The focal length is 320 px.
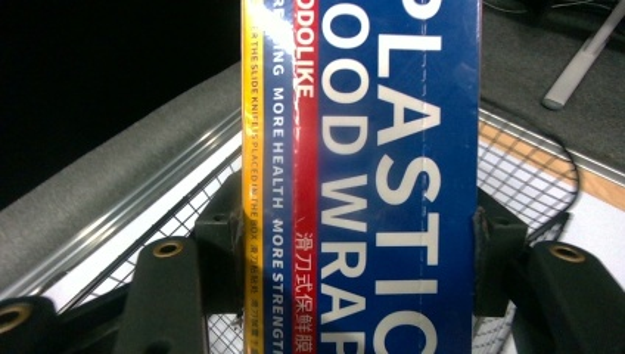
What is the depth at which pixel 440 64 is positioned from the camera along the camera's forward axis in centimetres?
6.0

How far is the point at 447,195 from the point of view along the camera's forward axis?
0.203 ft

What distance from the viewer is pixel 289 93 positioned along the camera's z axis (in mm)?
61

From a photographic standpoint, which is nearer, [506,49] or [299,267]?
[299,267]

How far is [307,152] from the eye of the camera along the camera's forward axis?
61mm

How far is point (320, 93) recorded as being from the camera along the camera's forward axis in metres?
0.060

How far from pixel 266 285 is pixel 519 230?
51 millimetres

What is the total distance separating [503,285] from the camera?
67 millimetres

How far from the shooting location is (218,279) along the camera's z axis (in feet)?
0.212

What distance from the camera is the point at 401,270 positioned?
2.46 inches

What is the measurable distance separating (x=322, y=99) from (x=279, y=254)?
1.21 inches

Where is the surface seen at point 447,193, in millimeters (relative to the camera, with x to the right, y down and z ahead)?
(26, 3, 62)

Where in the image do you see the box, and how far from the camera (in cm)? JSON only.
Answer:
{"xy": [383, 177], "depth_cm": 6.1}

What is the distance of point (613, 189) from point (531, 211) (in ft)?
0.368

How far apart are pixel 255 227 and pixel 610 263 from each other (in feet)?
1.311

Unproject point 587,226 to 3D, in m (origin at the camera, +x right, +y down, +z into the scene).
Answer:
(0.288, 0.052, 0.332)
